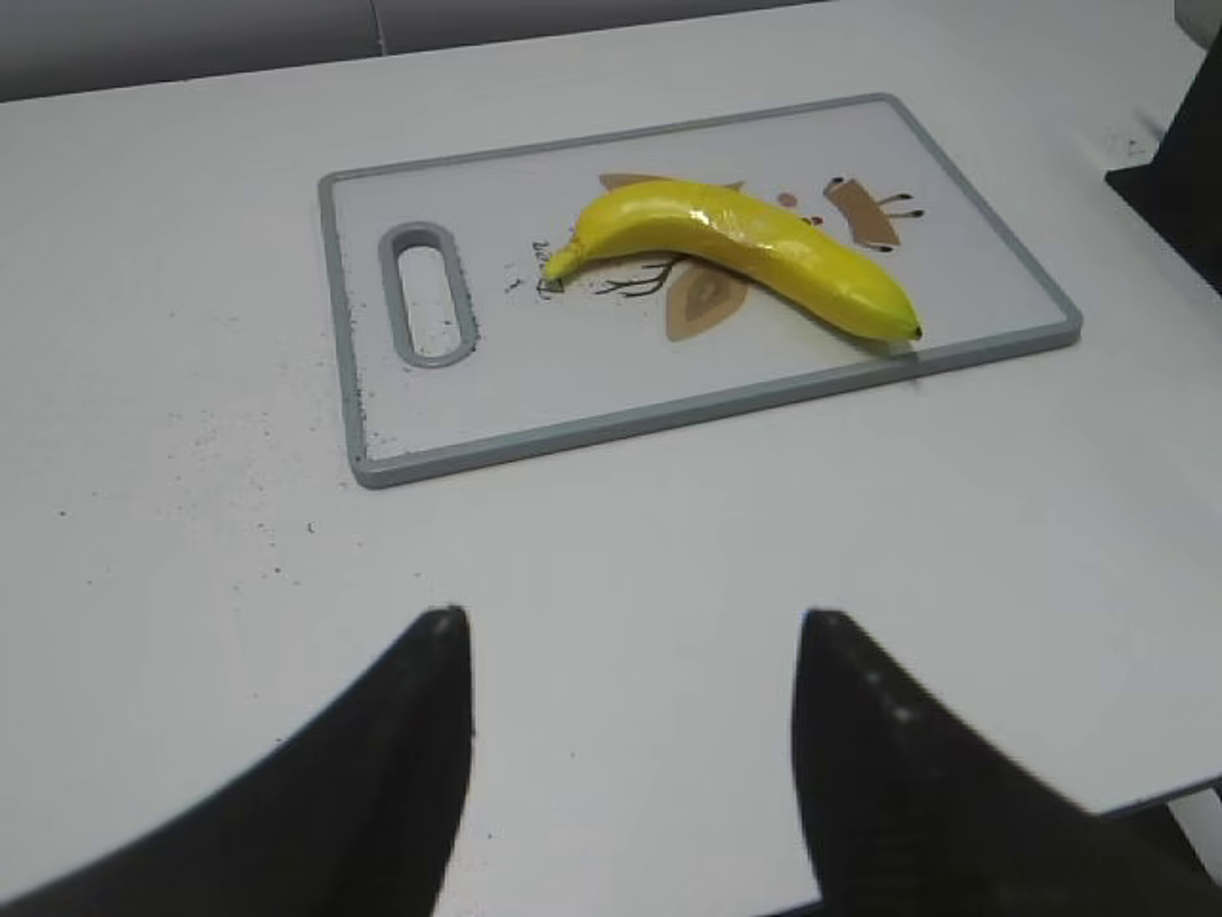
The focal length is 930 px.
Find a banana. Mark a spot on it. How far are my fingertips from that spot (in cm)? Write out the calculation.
Where the fingertips would meet: at (633, 684), depth ≈ 12.0 cm
Banana: at (728, 228), depth ≈ 45.3 cm
Ahead = object depth − fingertip depth = 45.3 − 12.0 = 33.3 cm
Right of the fingertips ≈ 5.2 cm
Down from the fingertips ≈ -13.1 cm
Distance = √(ahead² + right² + down²) = √(33.3² + 5.2² + (-13.1)²) = 36.2 cm
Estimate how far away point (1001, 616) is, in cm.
35.9
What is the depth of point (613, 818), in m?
0.312
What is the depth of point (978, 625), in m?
0.357
